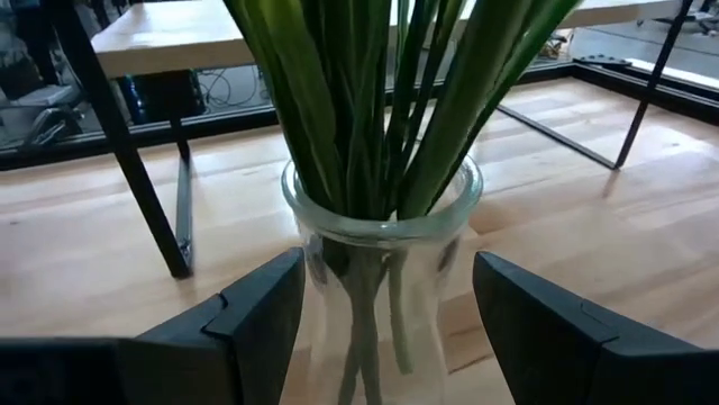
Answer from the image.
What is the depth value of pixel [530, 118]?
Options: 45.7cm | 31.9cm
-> 45.7cm
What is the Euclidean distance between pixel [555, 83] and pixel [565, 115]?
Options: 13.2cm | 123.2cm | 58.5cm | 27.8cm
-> 13.2cm
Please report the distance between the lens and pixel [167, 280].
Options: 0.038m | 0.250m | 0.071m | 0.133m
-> 0.250m
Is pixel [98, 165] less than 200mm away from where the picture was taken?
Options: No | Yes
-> No
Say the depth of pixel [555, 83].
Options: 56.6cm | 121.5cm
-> 56.6cm
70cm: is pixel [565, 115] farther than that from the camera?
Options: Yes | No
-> No
